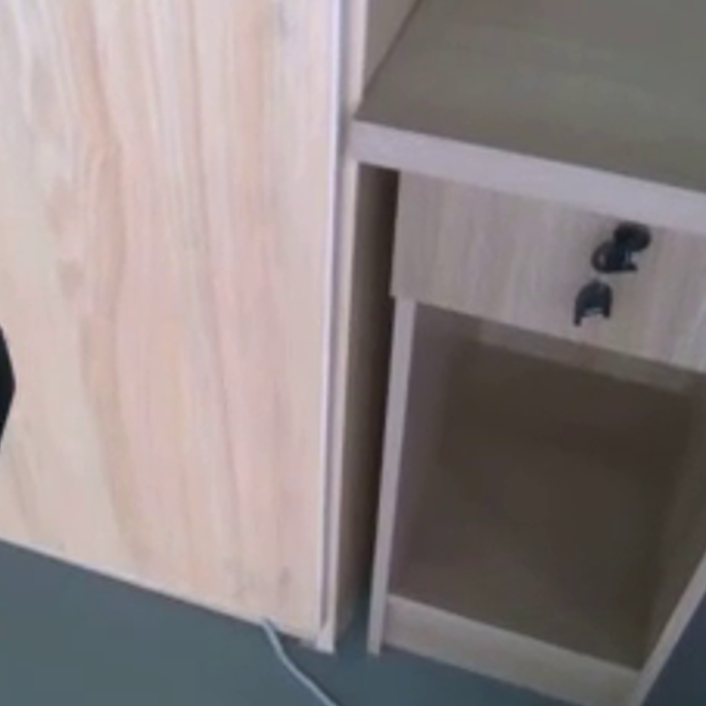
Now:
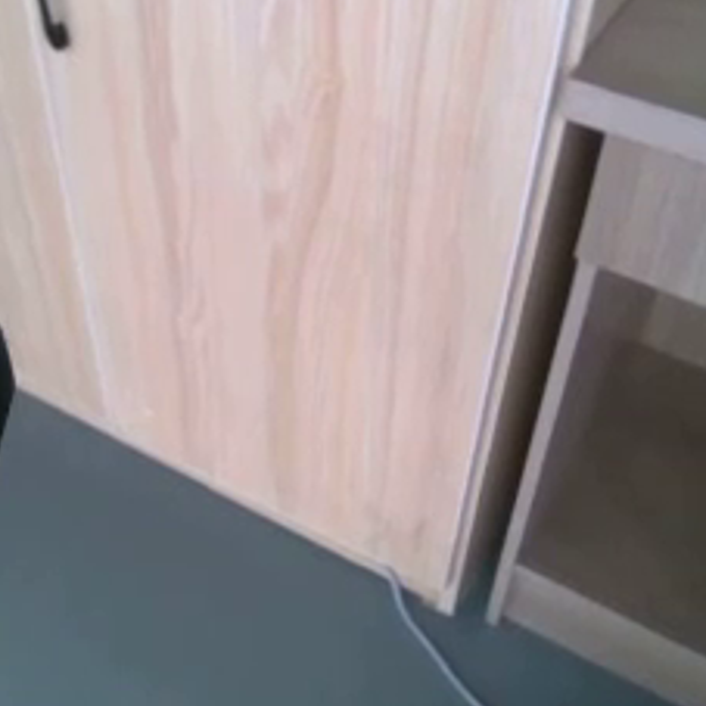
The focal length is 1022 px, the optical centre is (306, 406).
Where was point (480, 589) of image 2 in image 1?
[356, 622]
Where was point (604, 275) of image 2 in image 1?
[424, 309]
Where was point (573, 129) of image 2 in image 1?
[366, 169]
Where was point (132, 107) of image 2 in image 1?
out of view
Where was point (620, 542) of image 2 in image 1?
[488, 552]
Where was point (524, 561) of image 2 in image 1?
[395, 590]
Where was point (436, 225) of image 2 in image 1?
[244, 280]
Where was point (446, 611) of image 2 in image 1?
[326, 649]
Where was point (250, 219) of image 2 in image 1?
[50, 293]
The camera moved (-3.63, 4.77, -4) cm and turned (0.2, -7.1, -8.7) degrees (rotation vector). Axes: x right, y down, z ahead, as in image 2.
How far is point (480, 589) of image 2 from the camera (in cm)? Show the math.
Match in image 1: (356, 622)
Lens distortion: small
Corrected for the turn = (356, 622) rotated by (-0.2, 7.1, 8.7) degrees = (450, 643)
Parallax in y = 643 - 589 = 54 px
Pixels from centre = 643 - 406 = 237 px
Depth = (focal length · move down - pixels from centre · move ahead) / parallax = (1022 · 4.77 - 237 · (-4)) / 54 = (4874.94 - (-948)) / 54 = 5822.94 / 54 = 107.8 cm
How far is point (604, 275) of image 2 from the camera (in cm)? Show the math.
Match in image 1: (424, 309)
Lens distortion: small
Corrected for the turn = (424, 309) rotated by (-0.2, 7.1, 8.7) degrees = (568, 340)
Parallax in y = 340 - 275 = 65 px
Pixels from centre = 340 - 406 = -66 px
Depth = (focal length · move down - pixels from centre · move ahead) / parallax = (1022 · 4.77 - (-66) · (-4)) / 65 = (4874.94 - 264) / 65 = 4610.94 / 65 = 70.9 cm
